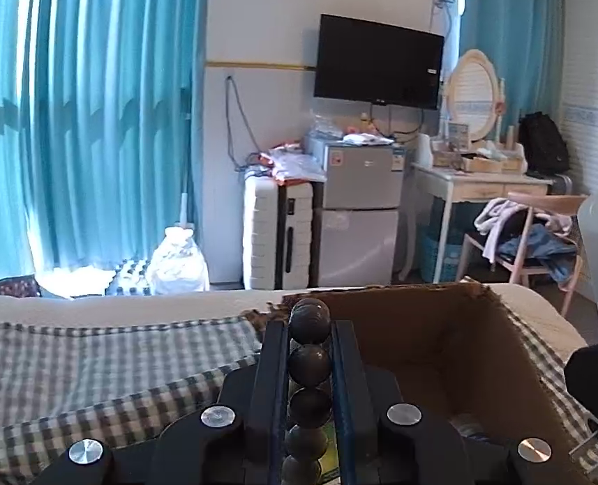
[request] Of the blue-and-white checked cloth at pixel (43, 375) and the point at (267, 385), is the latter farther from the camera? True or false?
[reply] False.
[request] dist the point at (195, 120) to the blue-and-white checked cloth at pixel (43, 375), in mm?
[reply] Approximately 1793 mm.
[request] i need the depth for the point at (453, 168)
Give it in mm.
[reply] Approximately 2134 mm.
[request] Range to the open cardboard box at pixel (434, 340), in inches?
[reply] Approximately 17.9 in.
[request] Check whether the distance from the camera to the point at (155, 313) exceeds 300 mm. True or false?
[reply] True.
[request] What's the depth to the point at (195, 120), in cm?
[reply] Approximately 204.6 cm.
